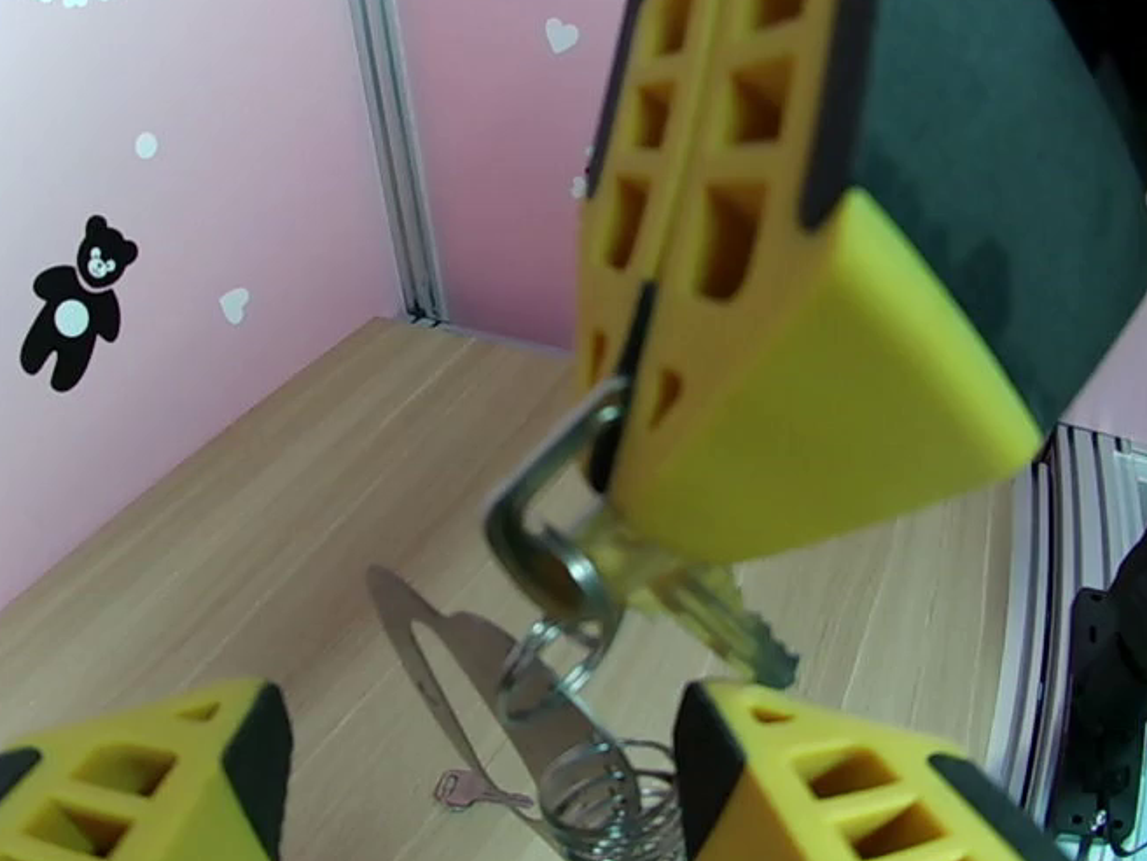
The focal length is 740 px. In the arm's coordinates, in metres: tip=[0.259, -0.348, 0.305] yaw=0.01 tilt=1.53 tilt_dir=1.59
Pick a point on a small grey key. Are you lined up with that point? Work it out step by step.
Small grey key: at (460, 790)
Going straight down, the gripper lands: below the image
Offset right in the image ≈ -0.055 m
Offset up in the image ≈ 0.135 m
Image right, in the arm's axes = (cos(yaw), sin(yaw)) = (cos(0.01), sin(0.01)) = (1.000, 0.010)
Image up, in the arm's axes = (-sin(yaw), cos(yaw)) = (-0.010, 1.000)
Move = offset right * image right + offset up * image up = -0.055 * (1.000, 0.010) + 0.135 * (-0.010, 1.000) = (-0.056, 0.134) m
Goal = tip + move = (0.259, -0.348) + (-0.056, 0.134) = (0.203, -0.214) m
Distance to move = sqrt((-0.056)^2 + 0.134^2) = 0.145 m
Lined up (within 0.02 m)? 0.145 >= 0.02, so no
